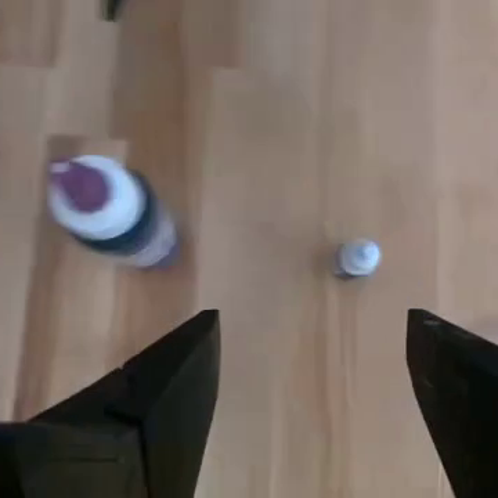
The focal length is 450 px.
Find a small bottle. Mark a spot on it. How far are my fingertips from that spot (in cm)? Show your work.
Where the fingertips would meet: at (318, 326), depth ≈ 10.9 cm
Small bottle: at (107, 208), depth ≈ 14.8 cm
Ahead = object depth - fingertip depth = 14.8 - 10.9 = 3.9 cm
Right of the fingertips ≈ -6.6 cm
Down from the fingertips ≈ -3.2 cm
Distance = √(ahead² + right² + down²) = √(3.9² + (-6.6)² + (-3.2)²) = 8.3 cm
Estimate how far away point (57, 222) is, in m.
0.241
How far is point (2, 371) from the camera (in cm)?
22.8
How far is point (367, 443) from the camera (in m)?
0.236
